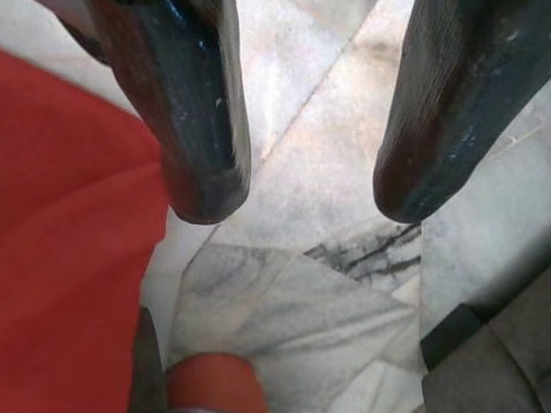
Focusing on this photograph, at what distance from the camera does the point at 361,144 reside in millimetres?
653

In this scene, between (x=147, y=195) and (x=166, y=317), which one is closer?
(x=147, y=195)

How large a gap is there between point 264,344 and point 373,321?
0.689 ft

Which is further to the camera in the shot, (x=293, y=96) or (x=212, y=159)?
(x=293, y=96)

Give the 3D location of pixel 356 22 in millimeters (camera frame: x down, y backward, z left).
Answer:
(-238, -571, -105)

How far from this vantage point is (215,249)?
71.6 cm

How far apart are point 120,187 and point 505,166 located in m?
0.588

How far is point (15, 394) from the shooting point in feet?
0.929

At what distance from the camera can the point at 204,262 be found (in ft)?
2.390

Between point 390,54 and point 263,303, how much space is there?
1.508 ft

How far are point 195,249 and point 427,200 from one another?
64.8 cm

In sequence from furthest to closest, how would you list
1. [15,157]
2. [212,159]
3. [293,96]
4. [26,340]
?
[293,96], [15,157], [26,340], [212,159]

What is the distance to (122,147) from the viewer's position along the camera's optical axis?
539mm

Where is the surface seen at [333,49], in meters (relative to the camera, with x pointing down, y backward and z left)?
(-0.207, -0.583, -0.076)

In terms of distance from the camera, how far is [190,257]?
2.363 ft

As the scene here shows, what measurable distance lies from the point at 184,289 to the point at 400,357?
46.4cm

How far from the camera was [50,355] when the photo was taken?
31.8cm

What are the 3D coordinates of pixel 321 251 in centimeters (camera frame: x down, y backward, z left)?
(7.5, -74.3, -7.7)

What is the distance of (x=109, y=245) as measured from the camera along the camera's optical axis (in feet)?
1.418

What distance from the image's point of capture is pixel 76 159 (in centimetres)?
48.2

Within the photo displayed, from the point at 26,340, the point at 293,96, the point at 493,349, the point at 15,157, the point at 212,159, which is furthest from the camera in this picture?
the point at 493,349

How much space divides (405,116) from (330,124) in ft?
1.855

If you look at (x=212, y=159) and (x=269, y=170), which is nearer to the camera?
(x=212, y=159)
